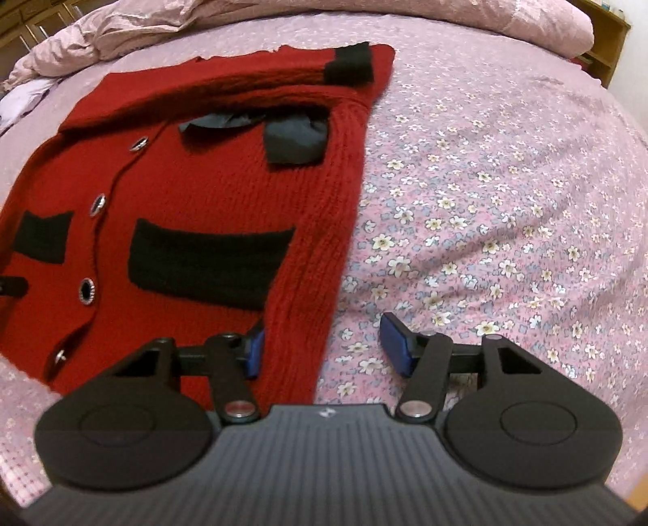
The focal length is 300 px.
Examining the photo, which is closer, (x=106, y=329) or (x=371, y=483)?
(x=371, y=483)

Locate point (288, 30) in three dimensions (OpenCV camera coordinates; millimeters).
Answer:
(-74, -402, 442)

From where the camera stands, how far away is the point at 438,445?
1.76 inches

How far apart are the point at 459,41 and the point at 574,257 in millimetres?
462

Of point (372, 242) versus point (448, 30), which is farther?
point (448, 30)

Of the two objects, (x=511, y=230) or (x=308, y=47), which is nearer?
(x=511, y=230)

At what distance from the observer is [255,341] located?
10.5cm

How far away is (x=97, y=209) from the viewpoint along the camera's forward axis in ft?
0.596

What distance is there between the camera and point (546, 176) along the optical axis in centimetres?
19.6

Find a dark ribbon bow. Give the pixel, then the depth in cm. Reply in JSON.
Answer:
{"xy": [295, 140], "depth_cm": 20.7}

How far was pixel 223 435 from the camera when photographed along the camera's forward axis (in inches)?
1.86

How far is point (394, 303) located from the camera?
0.526ft

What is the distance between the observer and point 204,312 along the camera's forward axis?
0.163 meters

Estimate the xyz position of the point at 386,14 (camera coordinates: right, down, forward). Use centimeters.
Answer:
(12.8, -52.8, 51.2)

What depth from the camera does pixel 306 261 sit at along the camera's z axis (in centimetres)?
15.1

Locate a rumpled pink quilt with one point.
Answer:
(121, 24)

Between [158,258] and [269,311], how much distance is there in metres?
0.092

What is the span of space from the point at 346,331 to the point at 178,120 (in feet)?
0.806

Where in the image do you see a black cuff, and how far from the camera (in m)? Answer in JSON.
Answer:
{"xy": [349, 62], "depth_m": 0.216}

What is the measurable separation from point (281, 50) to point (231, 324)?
361 mm
